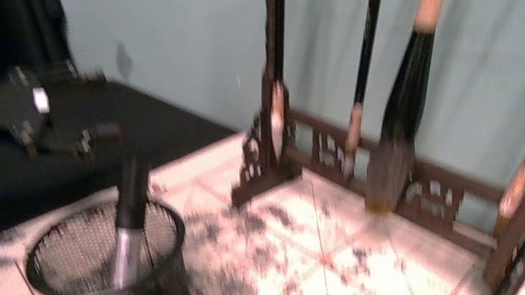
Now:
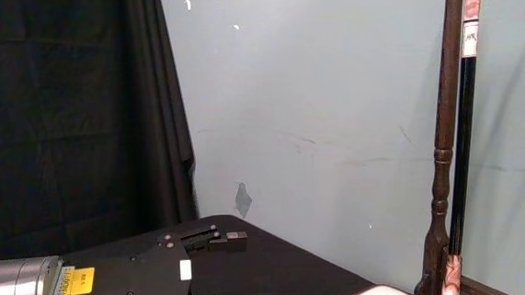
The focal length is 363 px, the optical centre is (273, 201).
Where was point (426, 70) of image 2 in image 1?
out of view
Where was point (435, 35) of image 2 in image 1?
out of view
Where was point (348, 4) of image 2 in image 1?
out of view
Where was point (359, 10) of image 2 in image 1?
out of view
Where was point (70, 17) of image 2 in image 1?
out of view
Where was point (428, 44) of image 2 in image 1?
out of view
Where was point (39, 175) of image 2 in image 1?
out of view
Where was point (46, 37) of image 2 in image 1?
out of view
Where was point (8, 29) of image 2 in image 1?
out of view
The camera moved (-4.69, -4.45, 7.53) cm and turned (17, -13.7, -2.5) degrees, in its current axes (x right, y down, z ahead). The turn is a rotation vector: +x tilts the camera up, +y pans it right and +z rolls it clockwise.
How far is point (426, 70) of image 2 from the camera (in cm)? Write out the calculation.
Same point in image 1: out of view, so can't triangulate
Depth by eye ≈ 38.4 cm
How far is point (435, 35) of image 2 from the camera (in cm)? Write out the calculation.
Same point in image 1: out of view, so can't triangulate
Depth by eye ≈ 36.9 cm
